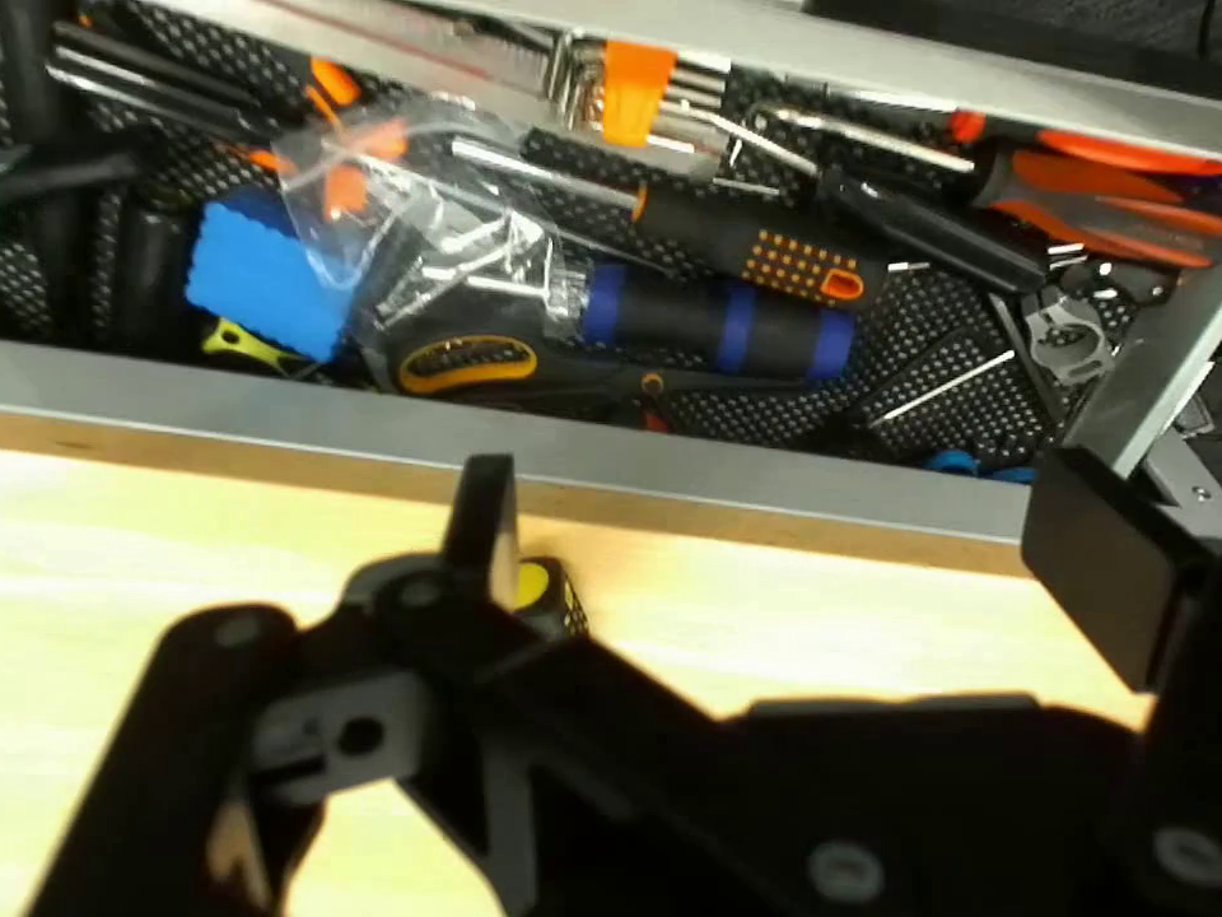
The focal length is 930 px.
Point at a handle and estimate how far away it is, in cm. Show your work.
Location: (764, 243)
Edges: (637, 206), (886, 280)
Size in pixels = √((886 - 637)² + (280 - 206)²) = 260 px
Actual size ≈ 12.4 cm
Depth = focal length · actual size / size in pixels = 930 · 12.4 / 260 = 44.4 cm
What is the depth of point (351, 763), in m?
0.102
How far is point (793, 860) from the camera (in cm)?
6.8
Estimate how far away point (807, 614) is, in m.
0.395
